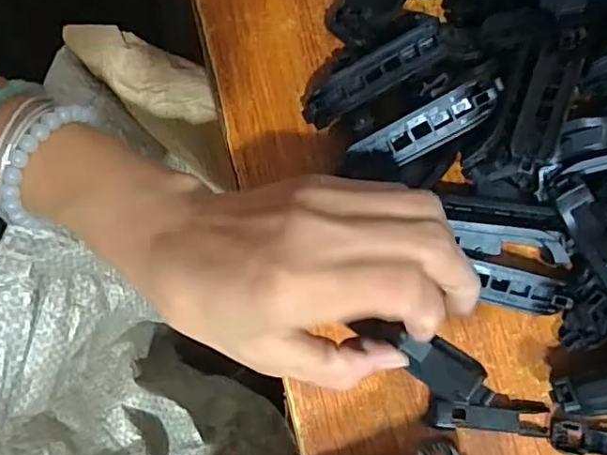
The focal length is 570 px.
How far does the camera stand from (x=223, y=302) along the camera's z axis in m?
0.197

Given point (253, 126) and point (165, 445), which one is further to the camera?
point (165, 445)

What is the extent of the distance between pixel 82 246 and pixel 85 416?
0.132 m

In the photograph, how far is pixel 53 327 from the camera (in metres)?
0.345

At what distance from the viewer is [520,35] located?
264 mm

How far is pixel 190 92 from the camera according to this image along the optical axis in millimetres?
350

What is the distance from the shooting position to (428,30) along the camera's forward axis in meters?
0.258

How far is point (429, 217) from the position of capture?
192 millimetres

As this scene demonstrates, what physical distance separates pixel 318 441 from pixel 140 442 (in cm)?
17.8

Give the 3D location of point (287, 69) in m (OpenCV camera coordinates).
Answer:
(-0.008, -0.079, 0.286)

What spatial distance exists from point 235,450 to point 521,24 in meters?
0.331

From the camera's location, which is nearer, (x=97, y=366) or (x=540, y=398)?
(x=540, y=398)

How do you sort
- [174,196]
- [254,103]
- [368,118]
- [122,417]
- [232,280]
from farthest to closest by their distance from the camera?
[122,417] > [254,103] > [368,118] > [174,196] > [232,280]

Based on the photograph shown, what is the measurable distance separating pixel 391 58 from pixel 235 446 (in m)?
0.297

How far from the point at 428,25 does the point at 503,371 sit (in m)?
0.161

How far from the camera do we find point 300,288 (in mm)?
177

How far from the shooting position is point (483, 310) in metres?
0.265

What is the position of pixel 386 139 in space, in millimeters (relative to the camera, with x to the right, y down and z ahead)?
(36, -38, 246)

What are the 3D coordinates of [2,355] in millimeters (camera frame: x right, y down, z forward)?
(-164, 69, 309)

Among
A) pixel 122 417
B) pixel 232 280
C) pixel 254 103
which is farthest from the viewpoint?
pixel 122 417

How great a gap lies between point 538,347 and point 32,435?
29.5 centimetres

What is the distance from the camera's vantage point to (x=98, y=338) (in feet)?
1.397

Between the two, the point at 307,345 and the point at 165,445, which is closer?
the point at 307,345
